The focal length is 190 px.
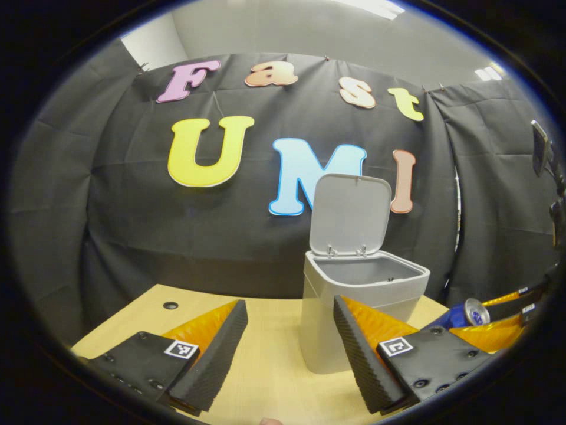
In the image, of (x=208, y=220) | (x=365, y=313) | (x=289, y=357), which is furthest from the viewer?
(x=208, y=220)

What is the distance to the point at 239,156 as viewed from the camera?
0.649m

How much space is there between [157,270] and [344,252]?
739mm

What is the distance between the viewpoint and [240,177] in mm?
648

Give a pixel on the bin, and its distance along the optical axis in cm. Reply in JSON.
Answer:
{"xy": [323, 323], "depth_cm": 24.9}

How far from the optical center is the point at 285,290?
0.687 metres

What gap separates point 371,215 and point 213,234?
526 millimetres

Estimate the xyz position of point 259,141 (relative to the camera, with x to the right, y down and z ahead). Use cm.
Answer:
(-8.8, -30.0, 65.9)

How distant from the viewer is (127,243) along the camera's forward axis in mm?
620

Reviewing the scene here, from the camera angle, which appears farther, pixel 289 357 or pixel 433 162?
pixel 433 162

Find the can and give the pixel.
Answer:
(463,314)

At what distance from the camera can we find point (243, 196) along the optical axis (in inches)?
25.67

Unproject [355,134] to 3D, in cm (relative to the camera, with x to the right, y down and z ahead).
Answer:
(30.4, -37.7, 69.2)

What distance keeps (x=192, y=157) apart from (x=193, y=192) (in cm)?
15.2

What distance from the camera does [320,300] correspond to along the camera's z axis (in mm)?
257

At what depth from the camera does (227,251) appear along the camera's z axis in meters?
0.658

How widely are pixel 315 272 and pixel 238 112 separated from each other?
2.335ft

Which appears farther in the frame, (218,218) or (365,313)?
(218,218)

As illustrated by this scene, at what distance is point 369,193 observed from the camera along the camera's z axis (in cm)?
43.0
